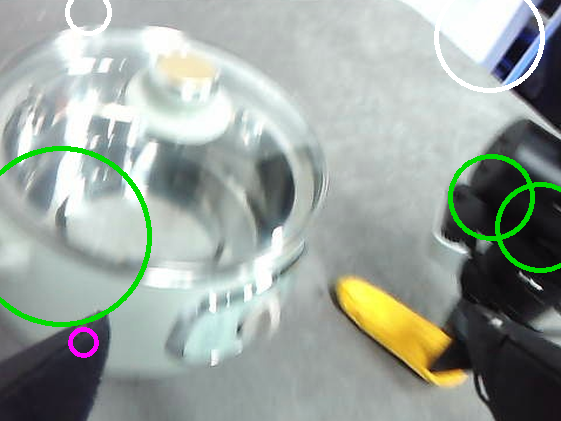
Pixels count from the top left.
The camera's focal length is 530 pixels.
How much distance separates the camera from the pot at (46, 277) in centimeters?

The camera is separated from the pot at (46, 277) by 31.8cm.

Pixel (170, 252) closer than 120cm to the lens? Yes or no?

yes

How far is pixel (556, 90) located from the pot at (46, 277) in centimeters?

The distance separating pixel (556, 90) and the pot at (46, 277) is roughly 161.4cm.

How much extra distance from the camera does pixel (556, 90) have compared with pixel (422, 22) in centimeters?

In this image, pixel (556, 90) is behind pixel (422, 22) by roughly 49.4cm.

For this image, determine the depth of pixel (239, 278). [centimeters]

The estimated depth of pixel (239, 278) from the camera is 32.6cm.

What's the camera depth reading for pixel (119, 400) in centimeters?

The photo places pixel (119, 400) at a depth of 39.0cm.

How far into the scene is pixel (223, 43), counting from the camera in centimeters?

Measured from the camera, pixel (223, 43) is 76.3cm away.

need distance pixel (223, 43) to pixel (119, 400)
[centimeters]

Measured point to point, pixel (223, 43) and pixel (119, 400) are 53.2cm apart.

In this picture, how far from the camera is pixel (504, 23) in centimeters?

Seen from the camera, pixel (504, 23) lies at a depth of 149.9cm.

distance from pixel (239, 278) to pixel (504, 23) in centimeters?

Pixel (239, 278) and pixel (504, 23) are 145.8cm apart.

